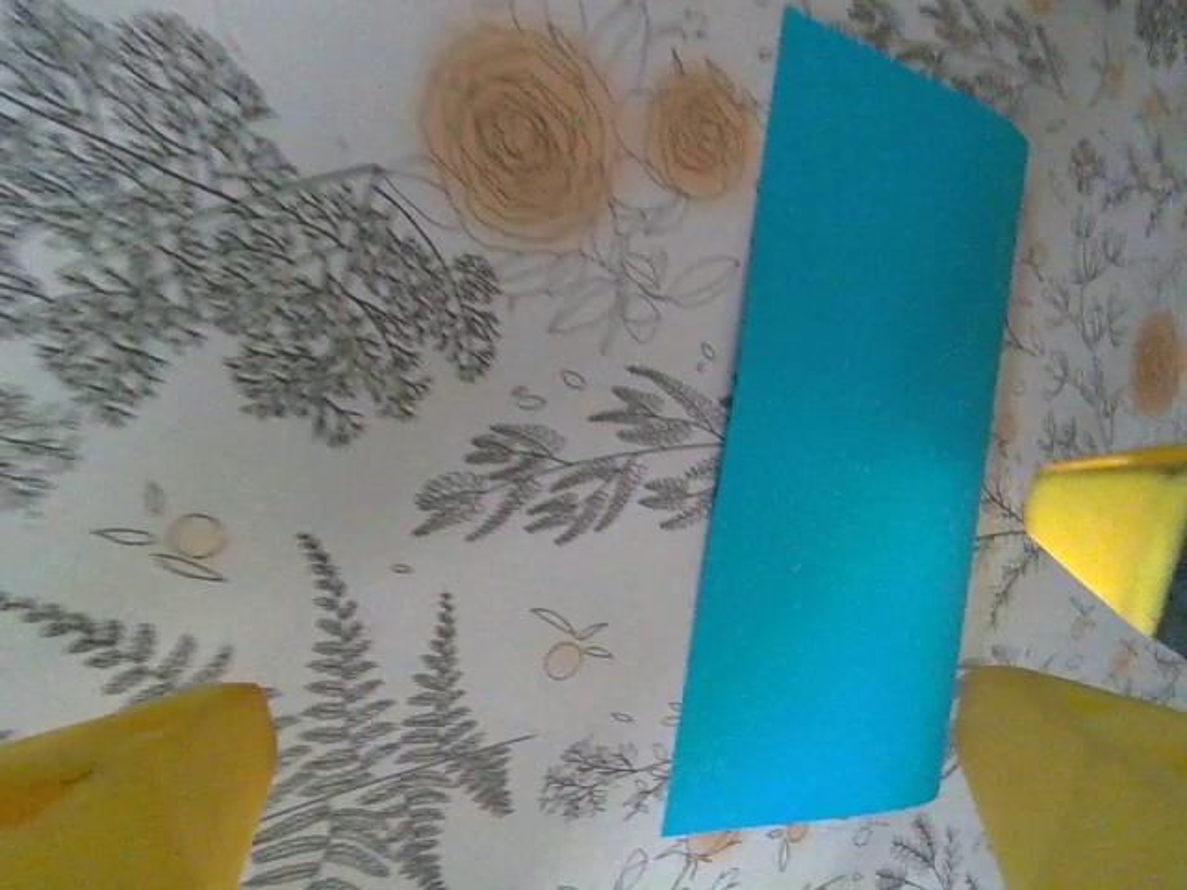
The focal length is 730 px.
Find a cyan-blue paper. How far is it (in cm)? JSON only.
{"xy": [839, 551], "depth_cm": 18.9}
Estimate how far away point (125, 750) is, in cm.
7.3
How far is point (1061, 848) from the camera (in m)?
0.074
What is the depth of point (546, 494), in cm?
14.5
